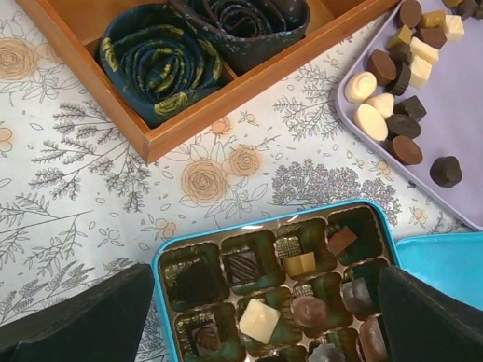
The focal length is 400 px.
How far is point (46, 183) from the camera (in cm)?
30.3
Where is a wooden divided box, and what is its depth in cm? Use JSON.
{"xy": [347, 12], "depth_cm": 36.7}
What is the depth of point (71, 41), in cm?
28.3
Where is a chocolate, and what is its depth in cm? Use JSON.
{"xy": [446, 171], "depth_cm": 39.9}
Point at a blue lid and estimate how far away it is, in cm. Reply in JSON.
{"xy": [482, 267], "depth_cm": 40.2}
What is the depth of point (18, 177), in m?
0.298
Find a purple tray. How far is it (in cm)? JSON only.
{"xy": [476, 101], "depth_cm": 45.5}
